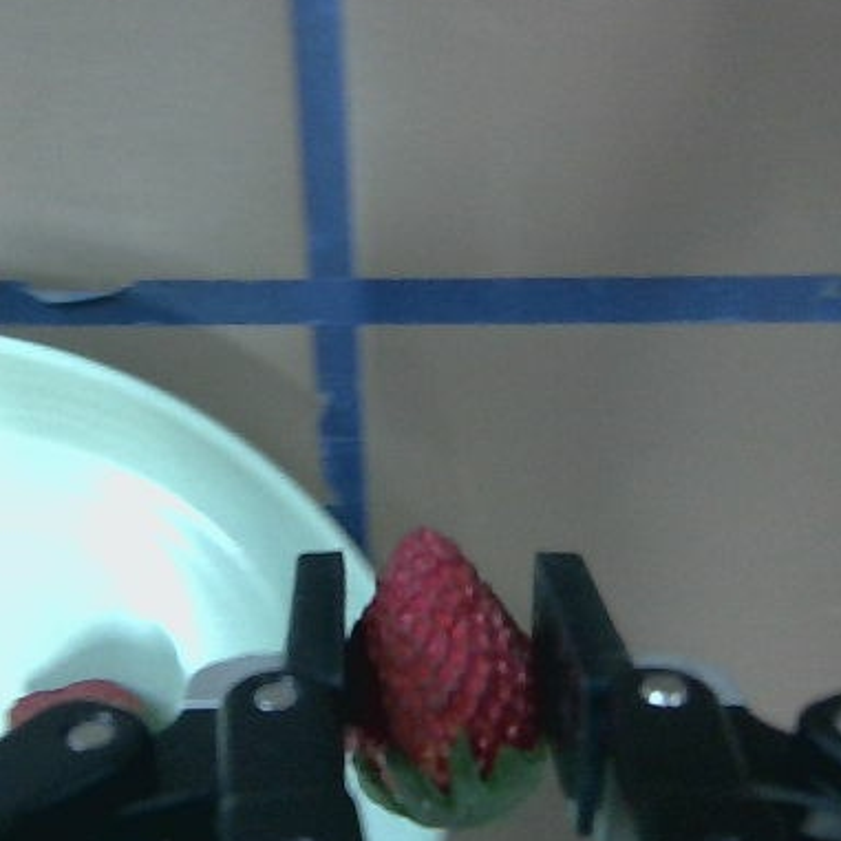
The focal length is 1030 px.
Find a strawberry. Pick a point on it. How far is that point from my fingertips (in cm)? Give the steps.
Where the fingertips would meet: pixel (443, 620), depth: about 15.9 cm
Strawberry: pixel (442, 694), depth: about 13.7 cm
Ahead = object depth - fingertip depth = 13.7 - 15.9 = -2.2 cm
Right of the fingertips: about -0.2 cm
Down from the fingertips: about 0.4 cm
Distance = sqrt(ahead^2 + right^2 + down^2) = sqrt((-2.2)^2 + (-0.2)^2 + 0.4^2) = 2.2 cm
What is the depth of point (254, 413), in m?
0.22
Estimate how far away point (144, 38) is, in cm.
19.9
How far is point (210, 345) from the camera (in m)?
0.22
